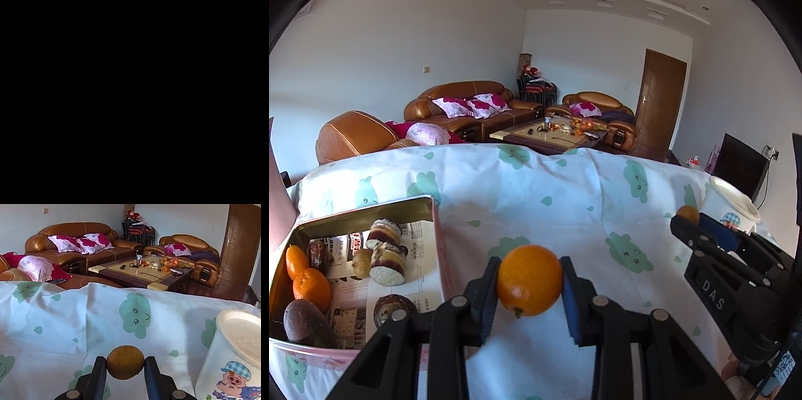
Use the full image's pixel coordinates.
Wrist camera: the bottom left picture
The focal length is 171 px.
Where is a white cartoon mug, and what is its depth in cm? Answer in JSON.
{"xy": [244, 362], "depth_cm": 10.6}
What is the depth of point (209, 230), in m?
3.247
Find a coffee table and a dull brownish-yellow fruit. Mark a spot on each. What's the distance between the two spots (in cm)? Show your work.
Coffee table: at (144, 270), depth ≈ 168.6 cm
Dull brownish-yellow fruit: at (124, 362), depth ≈ 11.4 cm
Offset in the image plane ≈ 54.9 cm
Depth offset = 168.6 - 11.4 = 157.2 cm
Total distance = √(offset in the image plane² + depth offset²) = √(54.9² + 157.2²) = 166.5 cm
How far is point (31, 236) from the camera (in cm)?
216.2
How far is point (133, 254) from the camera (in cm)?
319.0
